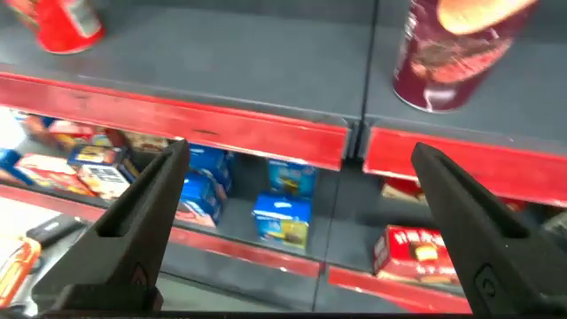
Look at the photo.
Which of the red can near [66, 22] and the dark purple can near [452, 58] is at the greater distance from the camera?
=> The more distant is the red can.
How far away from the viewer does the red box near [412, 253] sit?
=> It's about 0.446 metres away.
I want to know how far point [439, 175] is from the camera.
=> Roughly 0.103 metres.
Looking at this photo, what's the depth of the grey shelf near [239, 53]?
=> Looks like 0.291 metres.
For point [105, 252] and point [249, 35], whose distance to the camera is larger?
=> Point [249, 35].
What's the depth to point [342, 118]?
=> Roughly 0.234 metres.
